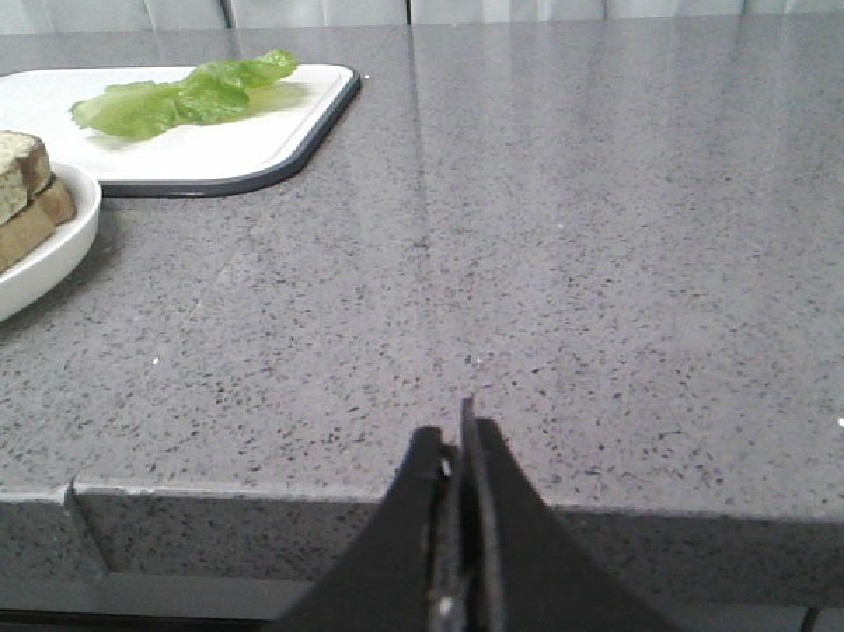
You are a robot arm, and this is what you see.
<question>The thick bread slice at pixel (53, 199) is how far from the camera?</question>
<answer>33.5 cm.</answer>
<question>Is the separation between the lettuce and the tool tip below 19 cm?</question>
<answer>no</answer>
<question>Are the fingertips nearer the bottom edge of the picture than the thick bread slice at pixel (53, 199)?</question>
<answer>Yes.</answer>
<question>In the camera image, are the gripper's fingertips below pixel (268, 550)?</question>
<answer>No.</answer>
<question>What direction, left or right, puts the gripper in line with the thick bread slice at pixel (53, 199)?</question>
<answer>Pretty sure it's left.</answer>
